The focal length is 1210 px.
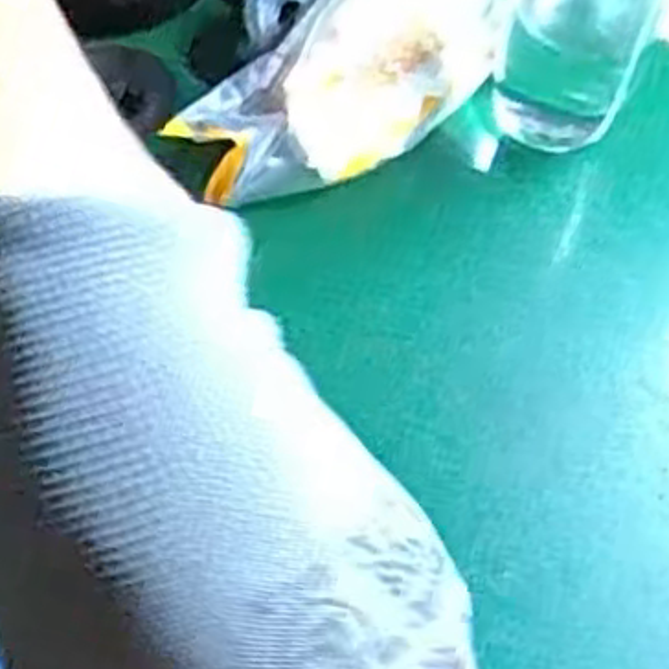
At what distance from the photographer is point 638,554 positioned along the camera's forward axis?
53.5 cm

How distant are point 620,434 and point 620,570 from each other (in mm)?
62

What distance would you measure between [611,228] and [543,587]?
184mm

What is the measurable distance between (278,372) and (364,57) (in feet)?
1.336

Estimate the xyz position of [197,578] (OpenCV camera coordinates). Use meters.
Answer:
(-0.021, 0.038, 0.186)

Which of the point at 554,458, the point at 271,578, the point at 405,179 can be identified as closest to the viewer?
the point at 271,578

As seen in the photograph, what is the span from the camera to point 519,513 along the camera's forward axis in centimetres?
53.7

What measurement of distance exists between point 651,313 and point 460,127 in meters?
0.132

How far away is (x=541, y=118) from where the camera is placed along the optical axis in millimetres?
634

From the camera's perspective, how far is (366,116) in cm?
59.3

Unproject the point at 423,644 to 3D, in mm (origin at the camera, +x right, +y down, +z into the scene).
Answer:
(15, 51, 199)

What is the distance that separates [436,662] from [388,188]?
418mm

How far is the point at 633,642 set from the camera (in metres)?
0.517

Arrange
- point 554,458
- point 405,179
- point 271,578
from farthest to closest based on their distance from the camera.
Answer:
point 405,179 > point 554,458 > point 271,578

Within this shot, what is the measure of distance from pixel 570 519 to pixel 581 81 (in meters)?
0.213

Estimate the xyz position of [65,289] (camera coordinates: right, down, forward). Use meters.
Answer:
(-0.044, -0.007, 0.195)

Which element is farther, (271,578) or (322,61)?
(322,61)

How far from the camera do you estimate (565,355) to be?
57.0 centimetres

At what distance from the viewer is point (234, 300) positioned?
8.54 inches

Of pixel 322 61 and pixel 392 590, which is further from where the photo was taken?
pixel 322 61

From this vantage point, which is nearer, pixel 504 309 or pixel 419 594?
pixel 419 594

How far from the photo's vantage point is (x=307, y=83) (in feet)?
1.926

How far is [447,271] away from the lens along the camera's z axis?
1.898ft
